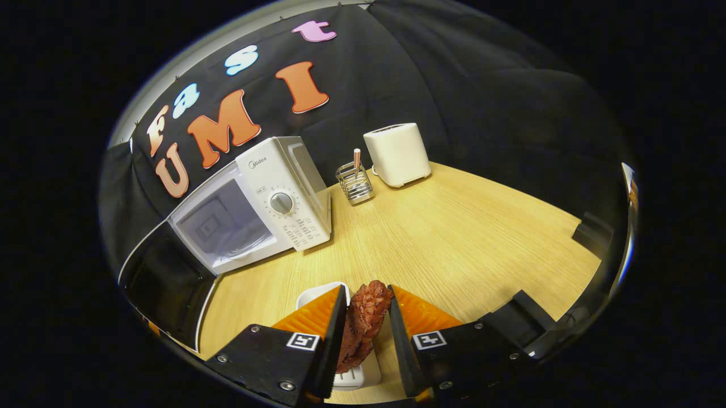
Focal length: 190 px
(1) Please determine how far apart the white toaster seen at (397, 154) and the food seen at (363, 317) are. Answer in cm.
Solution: 36.0
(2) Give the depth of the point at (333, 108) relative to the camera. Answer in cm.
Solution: 61.2
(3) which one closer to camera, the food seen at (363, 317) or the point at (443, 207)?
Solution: food seen at (363, 317)
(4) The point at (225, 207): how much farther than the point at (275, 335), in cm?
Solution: 27.5
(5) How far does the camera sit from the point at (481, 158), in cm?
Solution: 59.9
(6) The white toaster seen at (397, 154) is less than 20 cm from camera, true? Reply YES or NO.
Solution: NO.
